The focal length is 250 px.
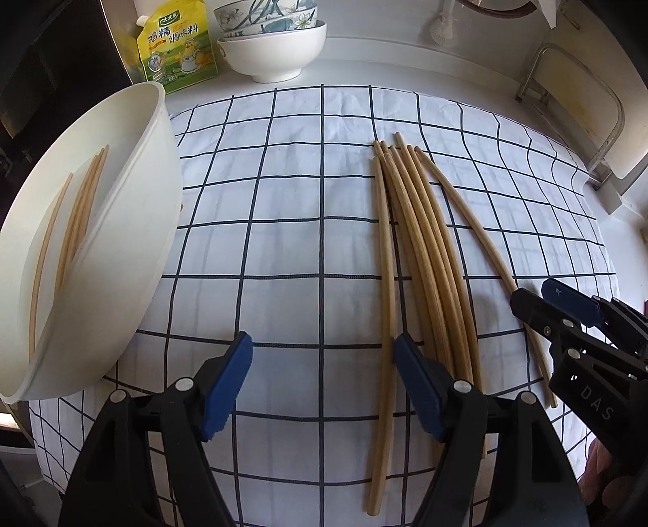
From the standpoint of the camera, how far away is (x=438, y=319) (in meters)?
0.127

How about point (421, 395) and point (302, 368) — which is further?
point (302, 368)

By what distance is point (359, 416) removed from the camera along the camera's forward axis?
0.368 feet

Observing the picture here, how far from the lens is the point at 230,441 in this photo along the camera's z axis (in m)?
0.105

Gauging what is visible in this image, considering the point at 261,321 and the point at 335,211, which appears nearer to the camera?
the point at 261,321

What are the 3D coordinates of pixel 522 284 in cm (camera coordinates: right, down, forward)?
(14.7, 0.9, 14.0)

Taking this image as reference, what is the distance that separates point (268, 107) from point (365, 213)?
151 mm

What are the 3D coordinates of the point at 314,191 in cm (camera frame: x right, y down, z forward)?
(-0.7, -5.6, 16.6)

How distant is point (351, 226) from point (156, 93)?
18.0 cm

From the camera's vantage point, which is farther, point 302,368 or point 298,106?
point 298,106

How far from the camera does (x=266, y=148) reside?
184 millimetres

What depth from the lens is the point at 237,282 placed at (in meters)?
0.141

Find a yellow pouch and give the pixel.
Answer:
(178, 49)

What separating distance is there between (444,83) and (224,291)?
1.328 feet

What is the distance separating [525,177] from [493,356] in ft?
0.642

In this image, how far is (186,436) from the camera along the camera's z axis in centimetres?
5.0

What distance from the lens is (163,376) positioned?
11.8 centimetres

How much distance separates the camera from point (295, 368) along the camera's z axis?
0.122m
